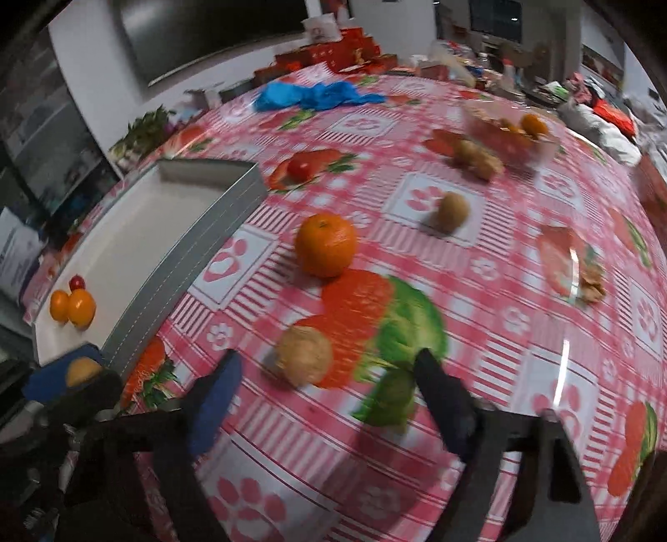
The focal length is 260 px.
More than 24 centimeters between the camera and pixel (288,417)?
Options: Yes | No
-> No
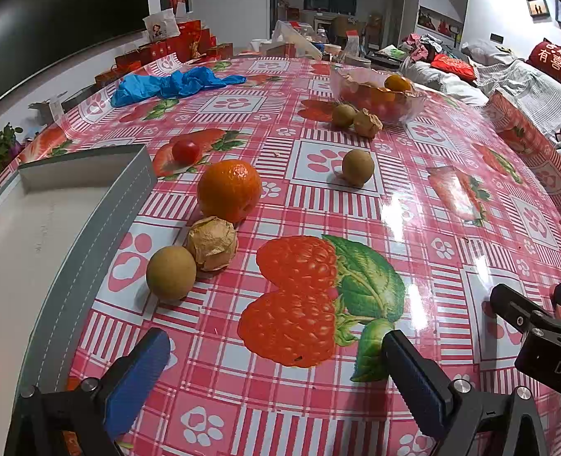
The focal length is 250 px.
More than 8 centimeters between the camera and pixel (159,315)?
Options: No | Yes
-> Yes
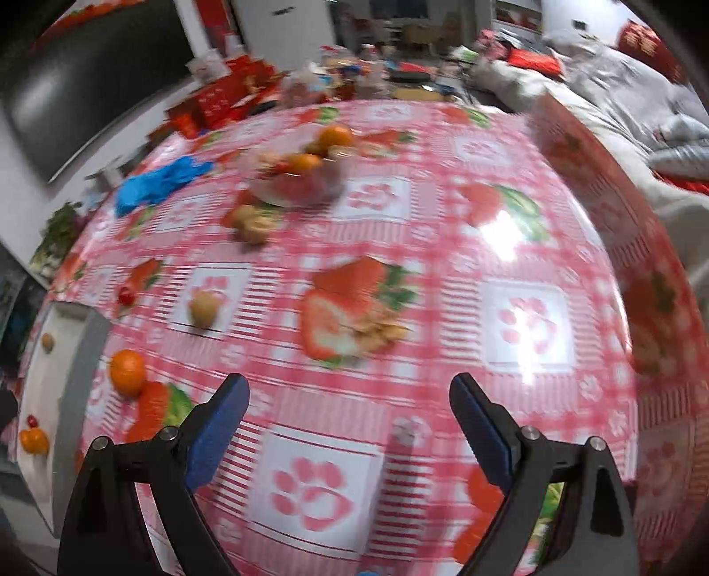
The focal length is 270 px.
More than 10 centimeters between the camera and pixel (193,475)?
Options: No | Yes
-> No
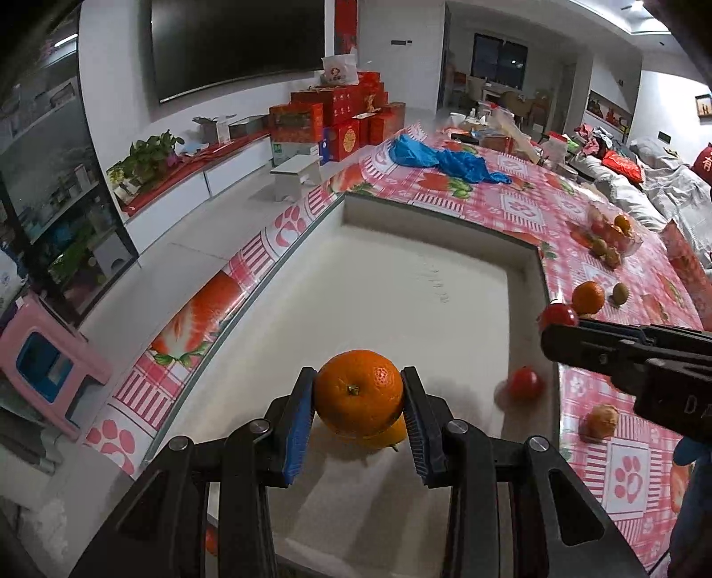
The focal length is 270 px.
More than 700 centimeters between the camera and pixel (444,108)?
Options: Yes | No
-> No
